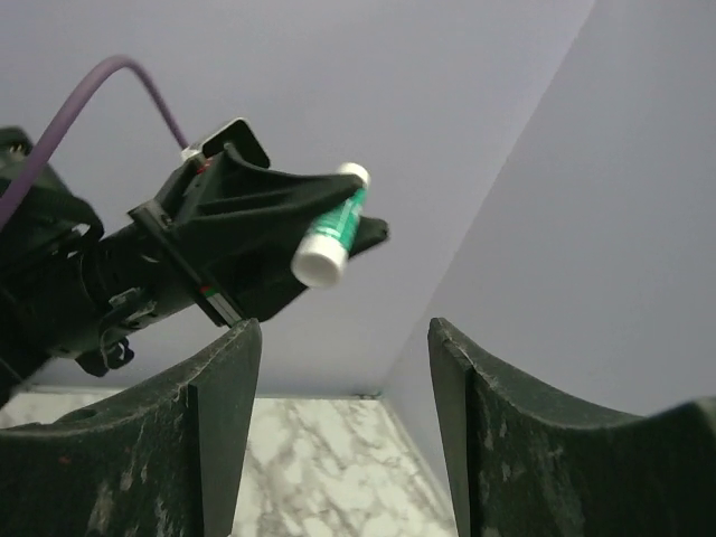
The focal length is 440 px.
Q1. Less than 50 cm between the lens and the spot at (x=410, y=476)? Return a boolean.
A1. false

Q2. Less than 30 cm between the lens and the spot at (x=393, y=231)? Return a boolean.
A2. false

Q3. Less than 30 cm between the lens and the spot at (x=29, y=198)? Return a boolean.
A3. true

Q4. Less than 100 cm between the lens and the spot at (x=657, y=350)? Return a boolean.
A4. true

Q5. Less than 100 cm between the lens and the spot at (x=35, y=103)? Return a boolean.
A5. true

